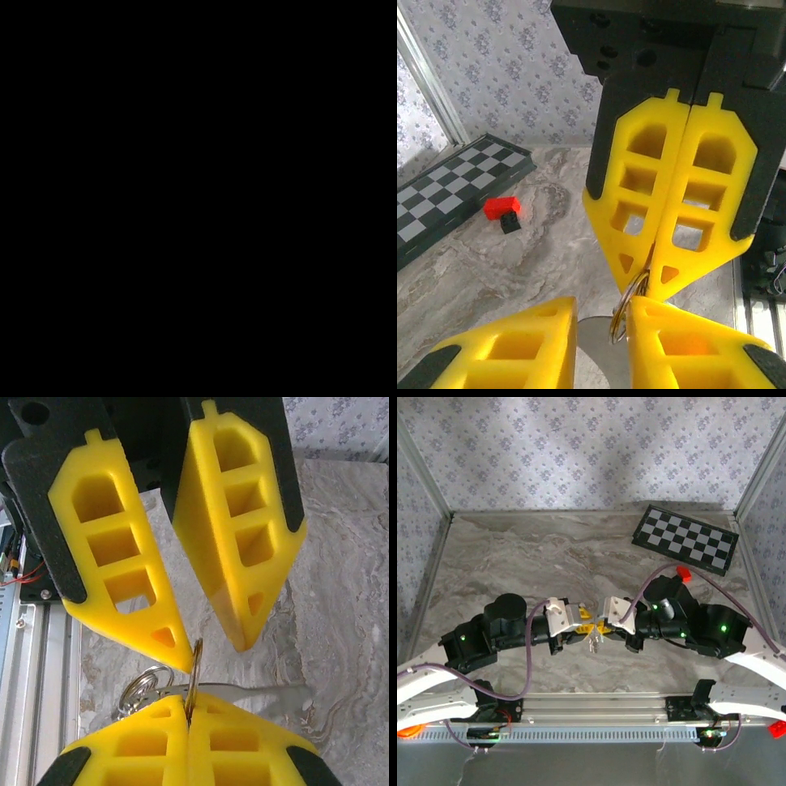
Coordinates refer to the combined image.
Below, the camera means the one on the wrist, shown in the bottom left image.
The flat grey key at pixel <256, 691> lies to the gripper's right.
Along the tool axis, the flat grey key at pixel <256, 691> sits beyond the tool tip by 25 centimetres.
